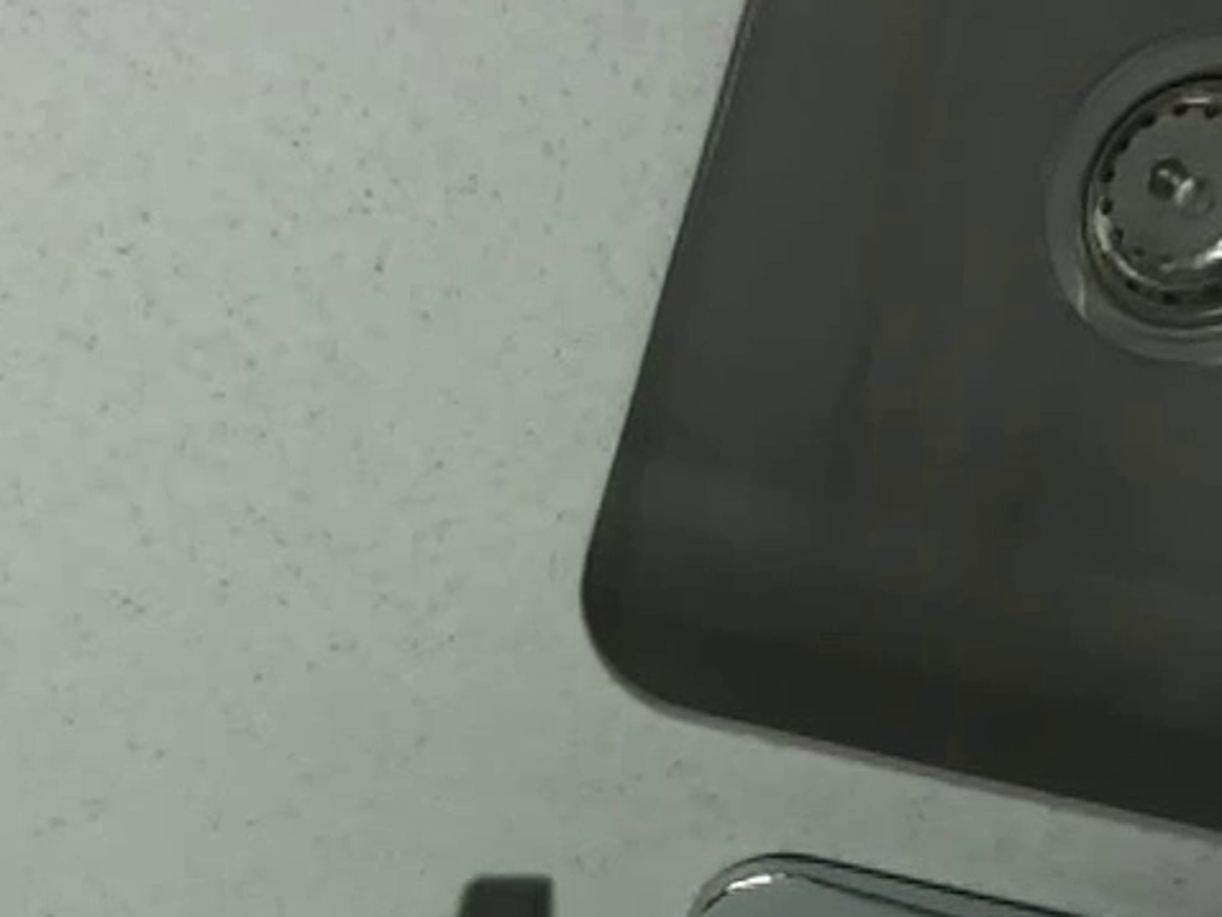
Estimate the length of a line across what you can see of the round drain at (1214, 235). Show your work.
Physical span ≈ 11.2 cm
Edges: (1214, 37), (1214, 359)
Apparent span = 359 - 37 = 322 px
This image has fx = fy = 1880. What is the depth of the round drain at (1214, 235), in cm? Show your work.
Depth = focal length · physical span / apparent span = 1880 · 11.2 / 322 = 65.4 cm
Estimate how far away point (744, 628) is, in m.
0.659
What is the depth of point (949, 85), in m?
0.631
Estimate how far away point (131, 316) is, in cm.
49.2
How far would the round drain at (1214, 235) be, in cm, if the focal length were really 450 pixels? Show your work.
Depth = focal length · physical span / apparent span = 450 · 11.2 / 322 = 15.7 cm
